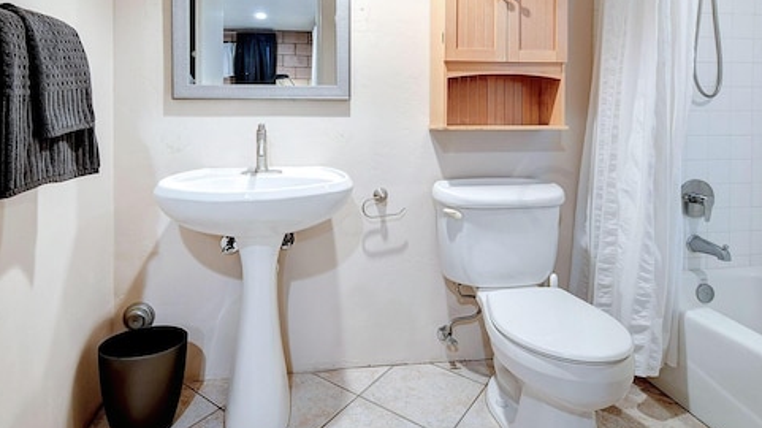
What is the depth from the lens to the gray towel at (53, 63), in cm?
106.2
